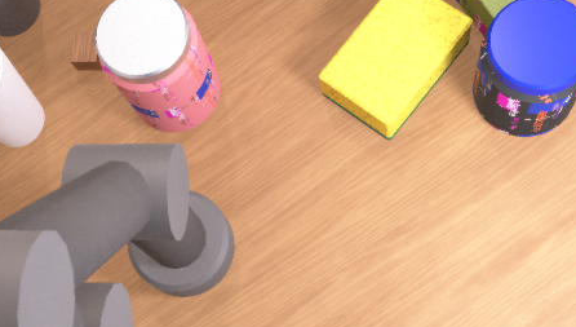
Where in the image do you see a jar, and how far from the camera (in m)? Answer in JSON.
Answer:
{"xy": [532, 65], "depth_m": 0.645}

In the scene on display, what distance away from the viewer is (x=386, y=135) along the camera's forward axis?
73.3 centimetres

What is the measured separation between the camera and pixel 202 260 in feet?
2.288

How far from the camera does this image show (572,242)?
707 millimetres

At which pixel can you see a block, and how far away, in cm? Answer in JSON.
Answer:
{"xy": [84, 52], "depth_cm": 77.7}

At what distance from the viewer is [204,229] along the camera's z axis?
70.1 centimetres

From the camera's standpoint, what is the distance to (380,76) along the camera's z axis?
718 millimetres

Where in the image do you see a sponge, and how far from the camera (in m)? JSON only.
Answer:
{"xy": [395, 57], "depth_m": 0.722}

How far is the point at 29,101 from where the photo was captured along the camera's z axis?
0.740 m

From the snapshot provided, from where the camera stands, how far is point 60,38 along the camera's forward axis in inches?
31.67
